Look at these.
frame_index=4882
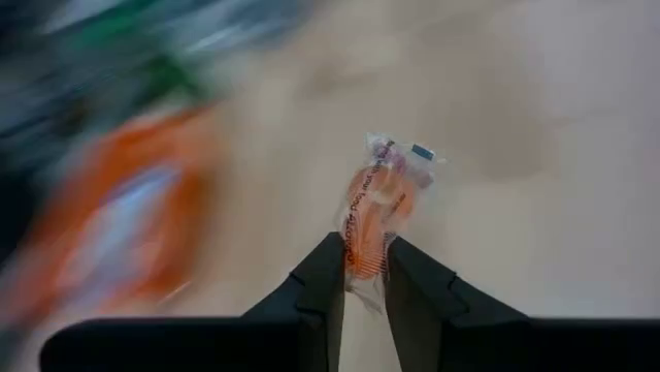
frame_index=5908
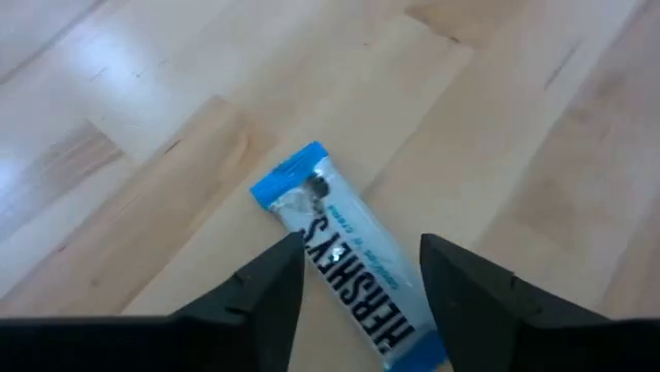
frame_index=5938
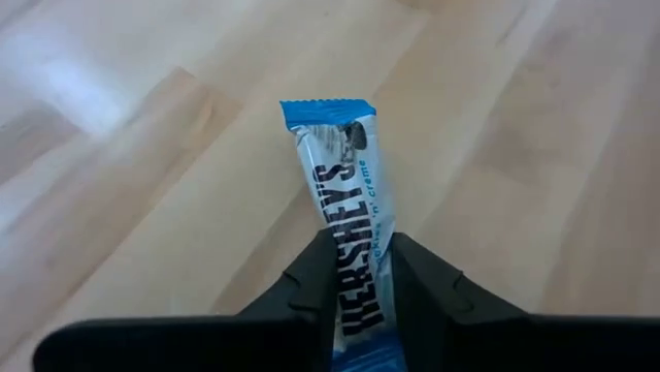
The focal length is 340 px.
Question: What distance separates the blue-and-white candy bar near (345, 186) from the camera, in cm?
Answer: about 9.8 cm

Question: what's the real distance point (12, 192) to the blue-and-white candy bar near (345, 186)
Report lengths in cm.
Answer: about 13.5 cm

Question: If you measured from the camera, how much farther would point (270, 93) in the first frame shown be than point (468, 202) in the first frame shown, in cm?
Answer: about 12.0 cm

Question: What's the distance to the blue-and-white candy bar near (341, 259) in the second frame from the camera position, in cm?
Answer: about 12.2 cm

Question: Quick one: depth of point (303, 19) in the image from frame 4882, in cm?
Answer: about 35.9 cm

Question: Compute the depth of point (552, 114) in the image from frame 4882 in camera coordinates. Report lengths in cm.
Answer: about 20.6 cm

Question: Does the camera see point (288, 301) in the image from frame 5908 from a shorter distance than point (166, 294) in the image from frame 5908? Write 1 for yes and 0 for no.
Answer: 1

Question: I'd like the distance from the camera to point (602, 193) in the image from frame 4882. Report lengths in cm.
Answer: about 17.6 cm

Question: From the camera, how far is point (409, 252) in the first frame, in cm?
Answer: about 9.0 cm

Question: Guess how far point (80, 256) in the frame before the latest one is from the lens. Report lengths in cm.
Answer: about 13.7 cm

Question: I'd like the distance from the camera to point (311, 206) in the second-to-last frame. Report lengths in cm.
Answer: about 12.7 cm

